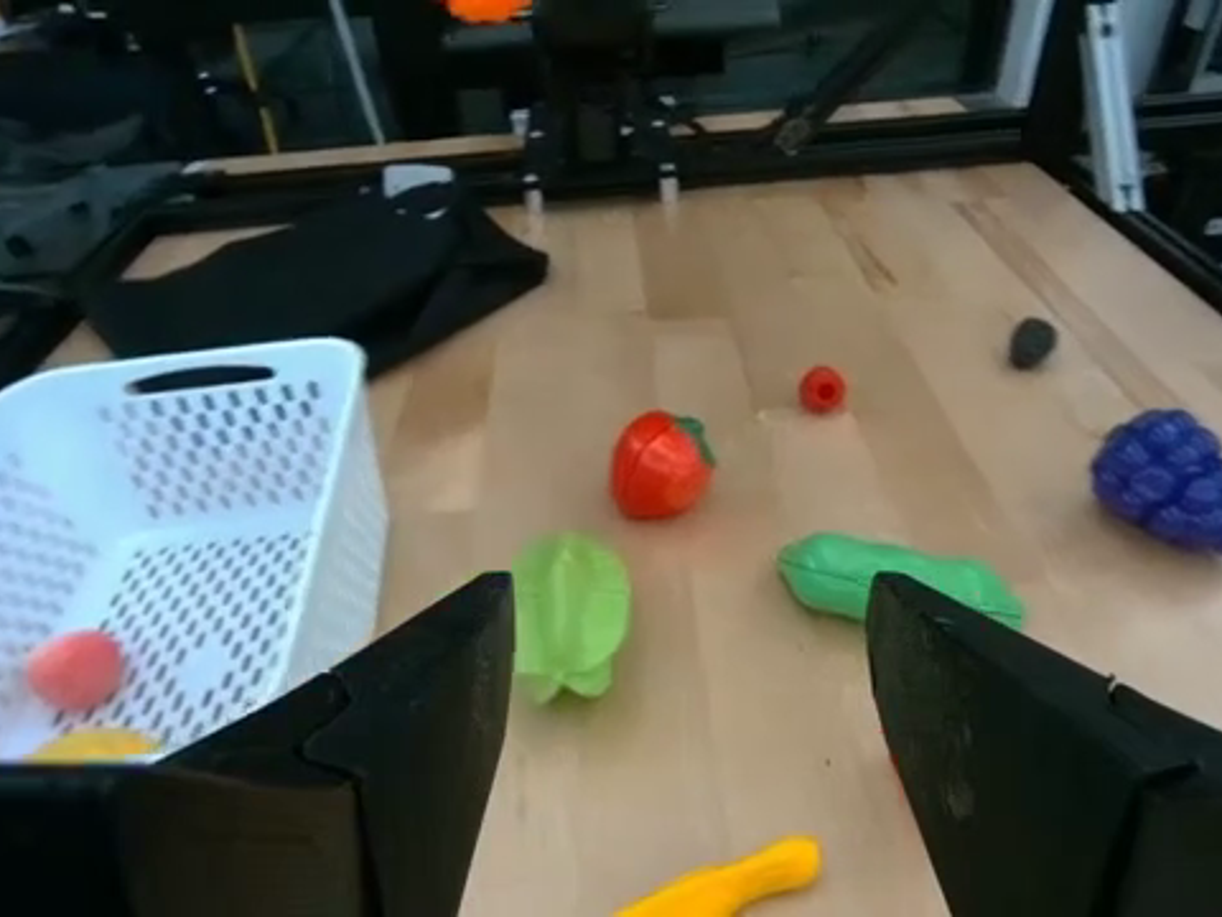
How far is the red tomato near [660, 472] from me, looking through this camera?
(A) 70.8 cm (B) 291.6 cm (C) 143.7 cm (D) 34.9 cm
D
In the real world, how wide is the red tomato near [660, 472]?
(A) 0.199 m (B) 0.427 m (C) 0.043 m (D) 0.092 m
C
